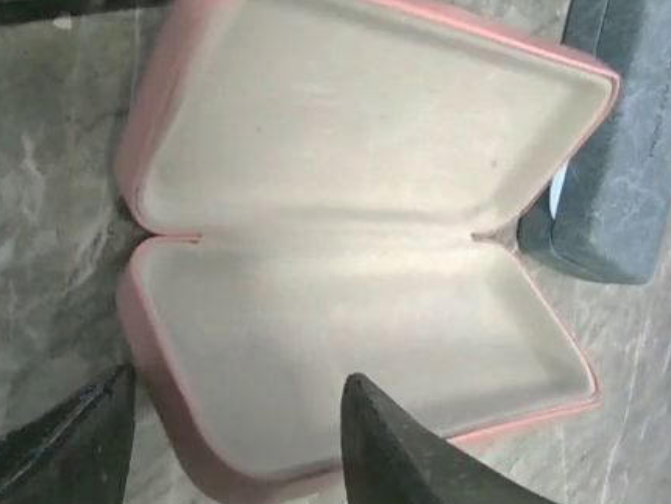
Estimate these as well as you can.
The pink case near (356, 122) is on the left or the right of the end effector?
right
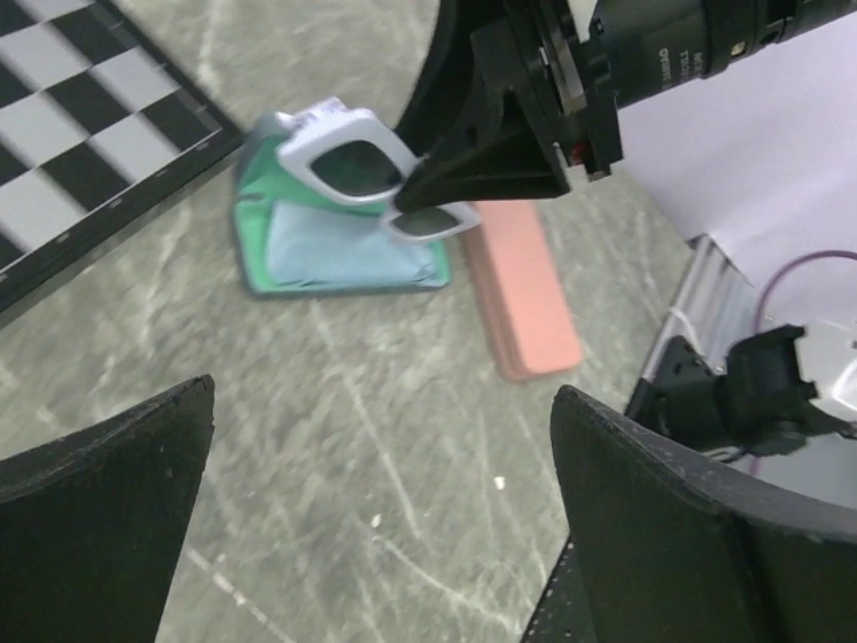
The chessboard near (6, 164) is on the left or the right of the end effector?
left
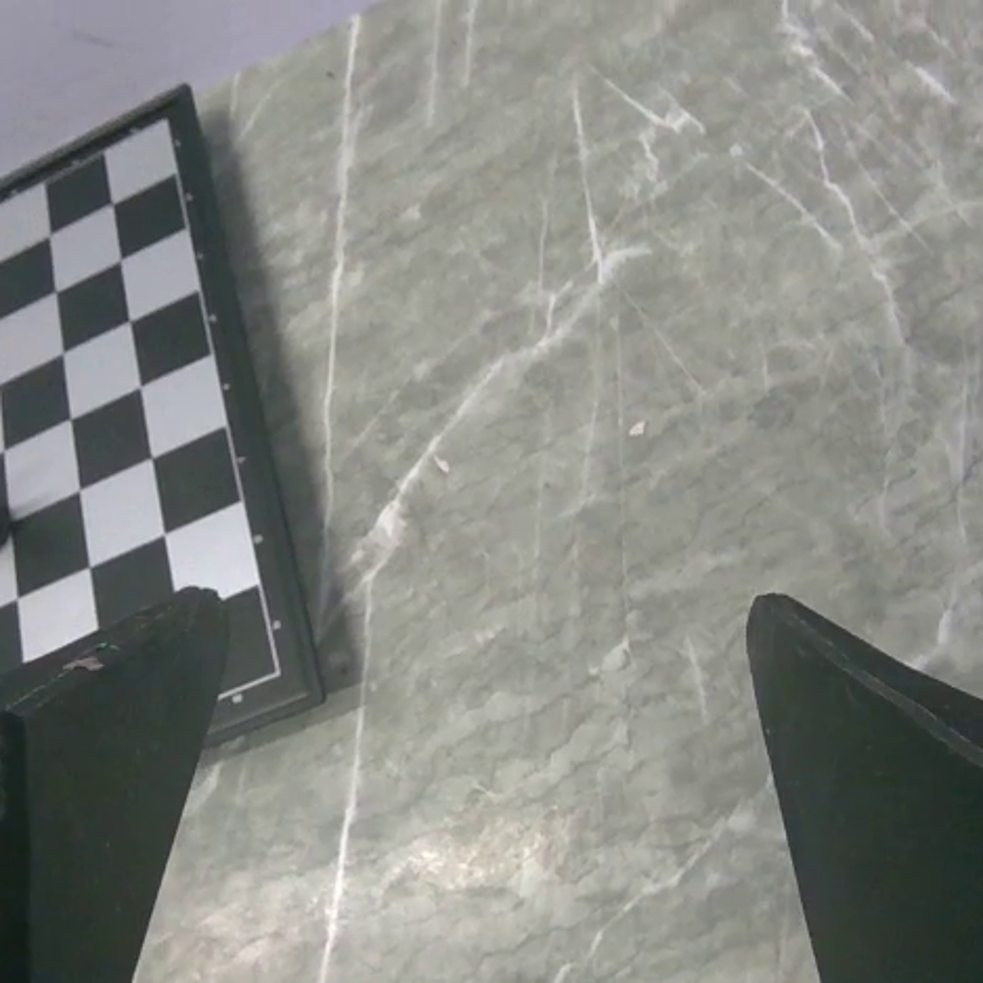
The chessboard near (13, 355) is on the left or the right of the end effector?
left
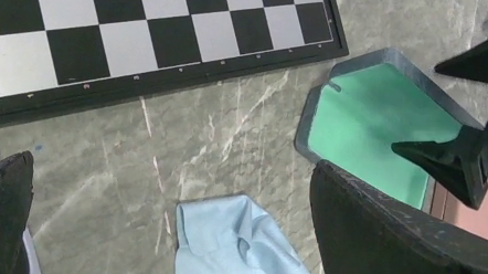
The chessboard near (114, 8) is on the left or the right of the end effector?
left
